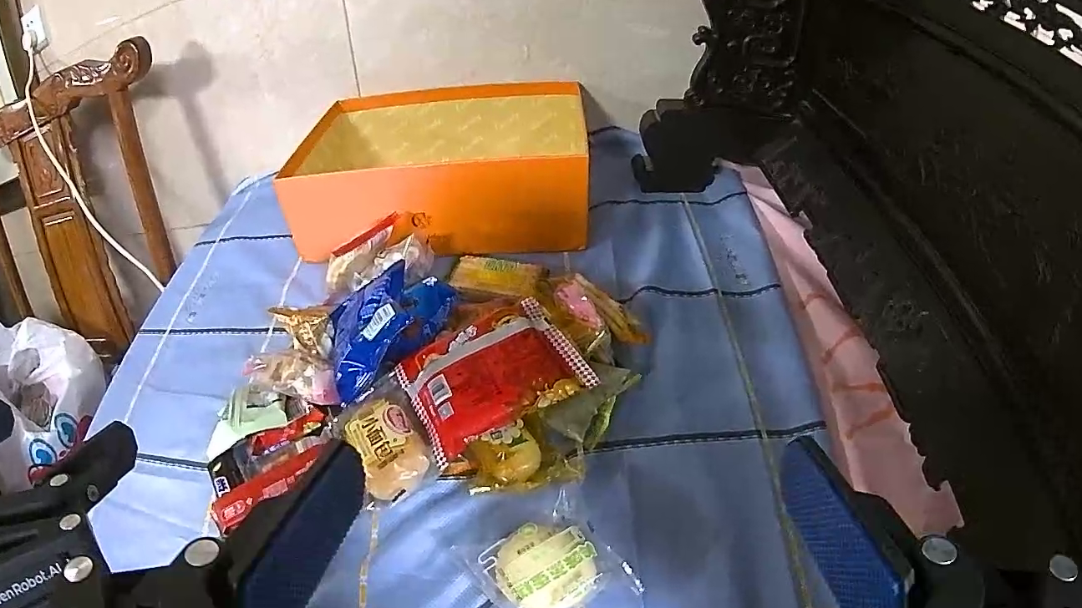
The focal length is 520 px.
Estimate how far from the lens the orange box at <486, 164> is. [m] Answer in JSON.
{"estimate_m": 0.453}

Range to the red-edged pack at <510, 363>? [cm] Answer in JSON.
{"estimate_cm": 34.3}

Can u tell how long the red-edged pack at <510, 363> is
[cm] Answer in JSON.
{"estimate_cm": 11.6}

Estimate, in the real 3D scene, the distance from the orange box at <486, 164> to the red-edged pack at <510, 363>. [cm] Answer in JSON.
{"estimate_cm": 20.1}

